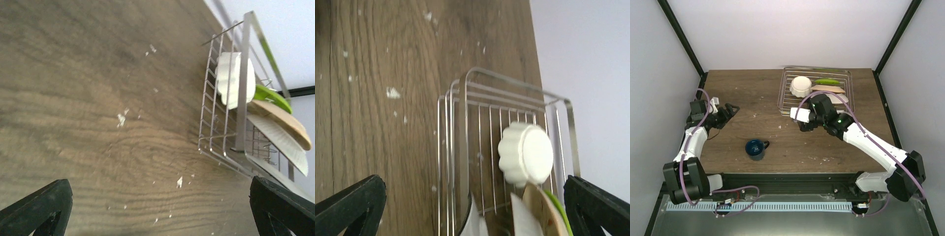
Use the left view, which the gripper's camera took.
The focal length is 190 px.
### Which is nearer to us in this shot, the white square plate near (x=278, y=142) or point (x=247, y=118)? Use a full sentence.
Comparing how far the white square plate near (x=278, y=142) and point (x=247, y=118) are from the camera, the nearer is the white square plate near (x=278, y=142).

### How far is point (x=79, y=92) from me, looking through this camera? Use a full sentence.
Along the camera's viewing axis, point (x=79, y=92) is 222 mm out.

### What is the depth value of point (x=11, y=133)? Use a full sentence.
The distance from the camera to point (x=11, y=133) is 171 mm.

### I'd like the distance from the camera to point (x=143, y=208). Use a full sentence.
The distance from the camera to point (x=143, y=208) is 277 mm.

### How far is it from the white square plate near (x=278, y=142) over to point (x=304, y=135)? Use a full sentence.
Point (x=304, y=135) lies at a distance from the white square plate near (x=278, y=142) of about 70 mm.

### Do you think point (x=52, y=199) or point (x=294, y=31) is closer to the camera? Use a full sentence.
Of point (x=52, y=199) and point (x=294, y=31), the one in front from the camera's view is point (x=52, y=199).

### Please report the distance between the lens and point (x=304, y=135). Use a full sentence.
The range from the camera to point (x=304, y=135) is 420 mm.

